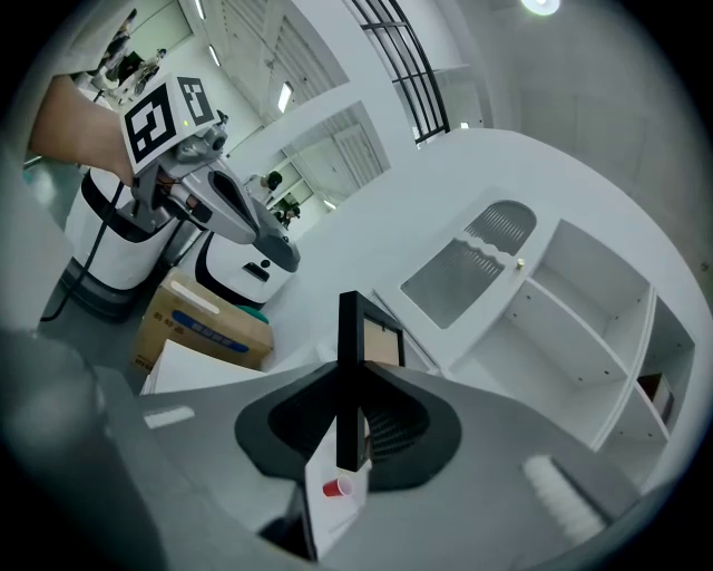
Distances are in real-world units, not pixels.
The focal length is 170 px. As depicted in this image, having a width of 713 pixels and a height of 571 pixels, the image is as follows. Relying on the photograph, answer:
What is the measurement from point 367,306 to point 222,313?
0.831 m

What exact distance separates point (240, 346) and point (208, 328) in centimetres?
18.3

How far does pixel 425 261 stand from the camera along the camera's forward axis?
49.4 centimetres

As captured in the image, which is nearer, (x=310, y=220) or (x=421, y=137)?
(x=421, y=137)

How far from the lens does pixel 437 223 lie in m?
0.873

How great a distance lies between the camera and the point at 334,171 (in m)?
3.179

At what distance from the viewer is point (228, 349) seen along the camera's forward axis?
0.698m

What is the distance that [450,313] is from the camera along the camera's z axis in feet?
1.240

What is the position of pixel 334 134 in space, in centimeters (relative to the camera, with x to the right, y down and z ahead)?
(-29.3, -220.5, 205.4)

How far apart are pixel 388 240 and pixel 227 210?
91.7 cm

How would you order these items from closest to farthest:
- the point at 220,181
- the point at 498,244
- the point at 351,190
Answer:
the point at 220,181 < the point at 498,244 < the point at 351,190

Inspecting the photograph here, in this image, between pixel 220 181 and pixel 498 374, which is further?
pixel 498 374

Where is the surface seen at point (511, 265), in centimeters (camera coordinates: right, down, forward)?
(41.5, -4.1, 34.9)

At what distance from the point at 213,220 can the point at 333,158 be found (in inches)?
135.74

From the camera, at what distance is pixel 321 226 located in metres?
1.522

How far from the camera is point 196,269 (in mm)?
722

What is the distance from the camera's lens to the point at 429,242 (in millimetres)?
522
